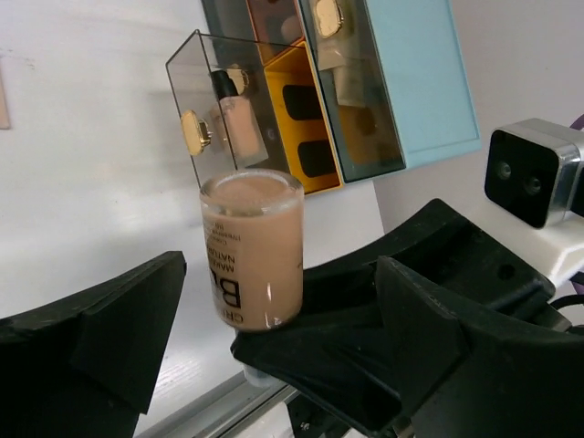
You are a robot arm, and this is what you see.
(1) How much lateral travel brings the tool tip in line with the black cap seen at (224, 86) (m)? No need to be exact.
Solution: left 0.06m
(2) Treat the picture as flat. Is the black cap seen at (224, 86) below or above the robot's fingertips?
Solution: above
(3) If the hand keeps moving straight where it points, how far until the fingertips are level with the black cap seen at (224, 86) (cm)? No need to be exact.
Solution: approximately 25cm
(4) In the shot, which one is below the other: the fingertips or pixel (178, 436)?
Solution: pixel (178, 436)
